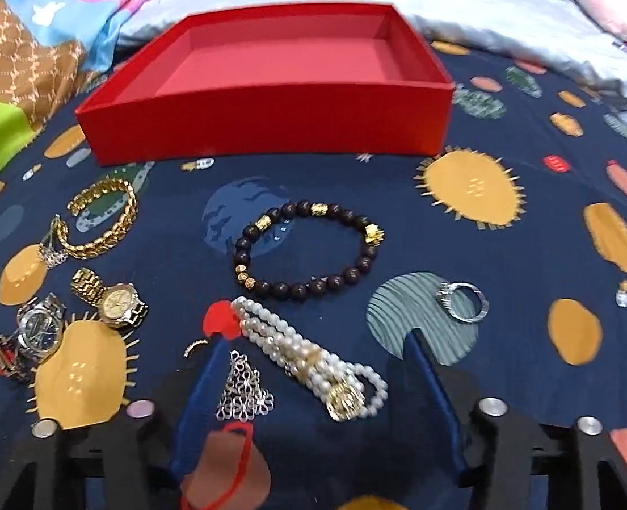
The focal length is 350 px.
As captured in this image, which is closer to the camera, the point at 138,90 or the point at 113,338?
the point at 113,338

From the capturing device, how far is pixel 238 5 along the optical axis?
36.6 cm

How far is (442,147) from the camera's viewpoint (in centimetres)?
21.6

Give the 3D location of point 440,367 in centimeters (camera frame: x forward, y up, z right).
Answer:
(9.1, -3.2, 3.6)

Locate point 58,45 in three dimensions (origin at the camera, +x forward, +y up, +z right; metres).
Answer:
(0.319, 0.284, -0.349)

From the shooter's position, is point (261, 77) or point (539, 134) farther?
point (261, 77)

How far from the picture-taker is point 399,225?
6.94 inches

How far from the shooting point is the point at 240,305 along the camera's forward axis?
5.57 inches

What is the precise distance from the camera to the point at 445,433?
0.233 ft

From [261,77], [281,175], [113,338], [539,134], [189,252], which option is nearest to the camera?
[113,338]

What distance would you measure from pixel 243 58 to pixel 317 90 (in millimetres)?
200

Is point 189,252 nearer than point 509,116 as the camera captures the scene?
Yes

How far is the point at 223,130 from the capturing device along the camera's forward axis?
198mm

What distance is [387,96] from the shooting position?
0.584 ft

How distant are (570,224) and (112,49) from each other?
0.55m

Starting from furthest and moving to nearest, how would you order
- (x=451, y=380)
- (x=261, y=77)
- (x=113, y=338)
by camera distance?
(x=261, y=77) > (x=113, y=338) > (x=451, y=380)

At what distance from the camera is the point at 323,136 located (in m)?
0.20

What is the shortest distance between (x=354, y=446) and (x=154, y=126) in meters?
0.21

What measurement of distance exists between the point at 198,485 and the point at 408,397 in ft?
0.28

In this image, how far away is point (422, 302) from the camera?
5.91 inches

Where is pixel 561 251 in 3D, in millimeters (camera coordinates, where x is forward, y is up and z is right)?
(163, 2, 140)

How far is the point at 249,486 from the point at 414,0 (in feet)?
1.79

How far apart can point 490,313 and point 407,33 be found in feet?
0.81
